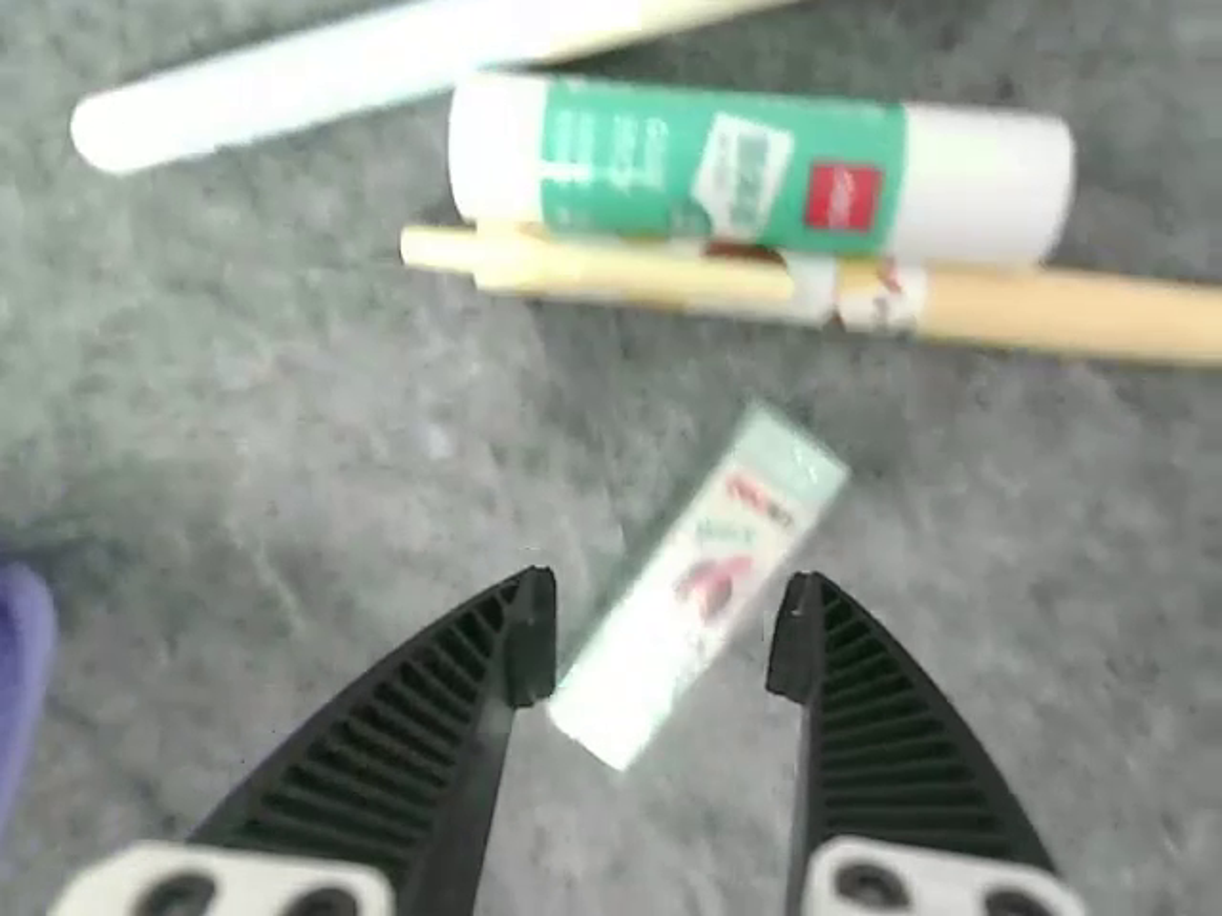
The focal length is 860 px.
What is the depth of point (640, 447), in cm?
14.1
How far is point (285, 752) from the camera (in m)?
0.088
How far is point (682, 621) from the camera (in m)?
0.140
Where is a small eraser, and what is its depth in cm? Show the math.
Position in the image: (764, 497)
Edges: (643, 554), (740, 623)
Size in pixels = √((740 - 643)² + (623 - 554)²) = 119 px
True size ≈ 1.9 cm
Depth = focal length · true size / size in pixels = 860 · 1.9 / 119 = 13.7 cm
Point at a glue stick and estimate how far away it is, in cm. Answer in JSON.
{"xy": [764, 172], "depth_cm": 12.1}
